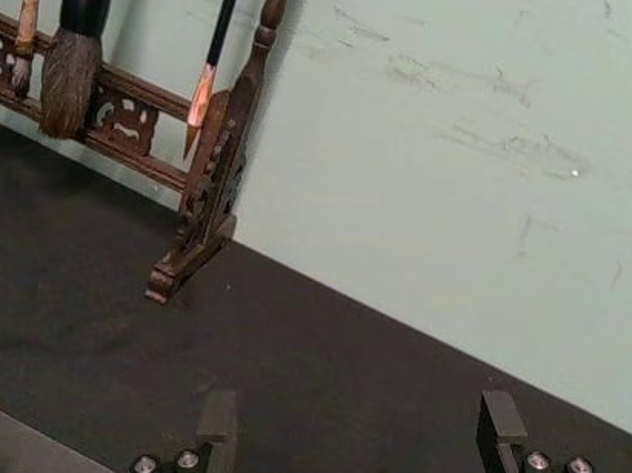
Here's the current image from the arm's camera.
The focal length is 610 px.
Relative to the camera, pixel (518,323) sits at a depth of 41.1 cm.
The z-distance from the camera to pixel (39,400) is 28.2 cm.
The segment joining pixel (39,400) and pixel (609,255) has a length of 33.2 cm.
Relative to the camera, pixel (609,255) sits at a depth of 37.5 cm.
The camera sees pixel (251,298) at a depth of 40.2 cm.
Pixel (31,40) has a depth from the camera of 37.0 cm.
Along the camera's viewing axis, pixel (580,453) is 38.0 cm out.
The camera's distance to pixel (125,258) comes out to 39.4 cm.
